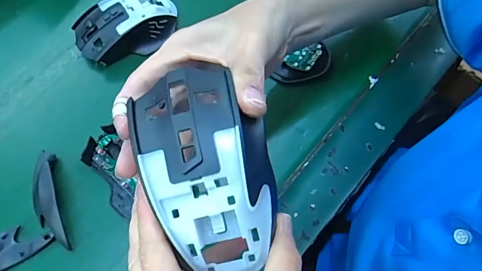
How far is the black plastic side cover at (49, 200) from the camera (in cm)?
34.5
